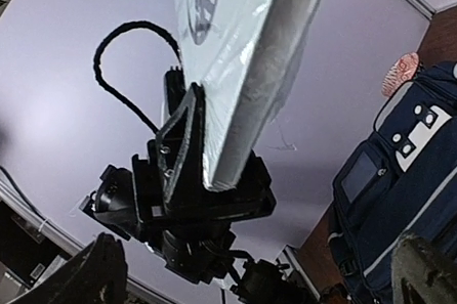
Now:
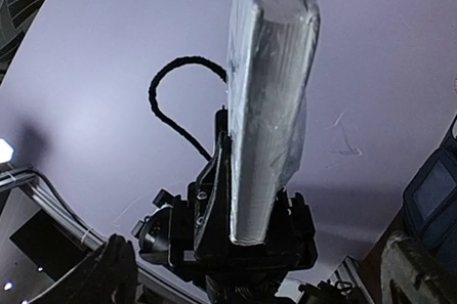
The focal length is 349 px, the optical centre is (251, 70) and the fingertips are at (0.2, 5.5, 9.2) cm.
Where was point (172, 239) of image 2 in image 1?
[139, 195]
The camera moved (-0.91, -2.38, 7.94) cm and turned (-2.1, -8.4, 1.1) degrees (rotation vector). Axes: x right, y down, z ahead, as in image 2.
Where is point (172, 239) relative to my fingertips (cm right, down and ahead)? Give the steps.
In image 1: (139, 195)
Lens distortion: too large to triangulate
Depth by eye ≈ 21.6 cm
Right of the camera ≈ -5.4 cm
Down from the camera ≈ 11.6 cm
From the fingertips = (right, down, depth) - fingertips = (-5.4, 11.6, 21.6) - (0.2, 5.5, 9.2) = (-5.6, 6.1, 12.4) cm
Is that point where the fingertips would close? no
